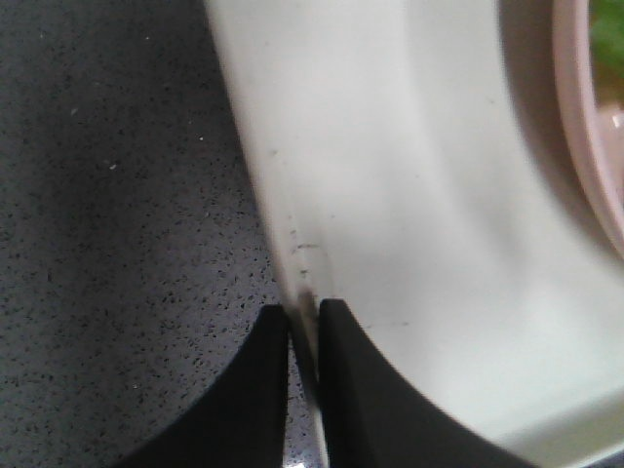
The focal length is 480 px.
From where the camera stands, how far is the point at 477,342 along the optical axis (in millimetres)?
141

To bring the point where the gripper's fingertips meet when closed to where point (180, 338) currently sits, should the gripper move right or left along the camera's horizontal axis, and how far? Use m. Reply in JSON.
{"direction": "left", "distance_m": 0.064}

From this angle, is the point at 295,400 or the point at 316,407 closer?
the point at 316,407

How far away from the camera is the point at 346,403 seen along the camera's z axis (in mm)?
74

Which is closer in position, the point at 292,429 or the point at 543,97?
the point at 543,97

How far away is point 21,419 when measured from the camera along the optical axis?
0.24 meters

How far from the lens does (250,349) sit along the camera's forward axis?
90mm

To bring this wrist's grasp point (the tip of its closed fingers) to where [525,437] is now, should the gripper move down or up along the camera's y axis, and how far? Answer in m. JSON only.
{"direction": "down", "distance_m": 0.038}

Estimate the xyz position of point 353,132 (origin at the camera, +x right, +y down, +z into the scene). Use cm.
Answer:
(1.4, -2.2, 13.0)

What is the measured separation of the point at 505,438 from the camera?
14.4cm

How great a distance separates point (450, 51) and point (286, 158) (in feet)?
0.17

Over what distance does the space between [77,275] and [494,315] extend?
20.7 centimetres

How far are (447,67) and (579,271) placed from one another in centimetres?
7.2

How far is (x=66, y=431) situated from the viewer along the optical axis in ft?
0.80

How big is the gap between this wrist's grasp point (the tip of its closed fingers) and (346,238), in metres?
0.03

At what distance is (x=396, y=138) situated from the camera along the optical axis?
0.431 feet

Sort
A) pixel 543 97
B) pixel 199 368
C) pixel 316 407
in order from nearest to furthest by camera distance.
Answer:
pixel 316 407
pixel 543 97
pixel 199 368

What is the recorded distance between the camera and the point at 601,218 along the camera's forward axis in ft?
0.41

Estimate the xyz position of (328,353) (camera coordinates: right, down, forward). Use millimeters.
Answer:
(5, 28, 93)

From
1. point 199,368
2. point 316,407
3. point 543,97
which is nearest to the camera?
point 316,407

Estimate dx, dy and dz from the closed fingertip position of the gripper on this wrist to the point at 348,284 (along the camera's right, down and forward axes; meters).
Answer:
(0.013, -0.010, 0.014)

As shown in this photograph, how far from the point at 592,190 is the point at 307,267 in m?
0.08

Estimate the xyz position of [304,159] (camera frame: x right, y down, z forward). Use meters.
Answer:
(0.001, -0.014, 0.130)

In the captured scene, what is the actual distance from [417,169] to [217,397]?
0.276 ft

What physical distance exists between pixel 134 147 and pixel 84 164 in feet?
0.09

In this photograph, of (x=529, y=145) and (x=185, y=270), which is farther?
(x=185, y=270)

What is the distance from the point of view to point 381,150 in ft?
0.43
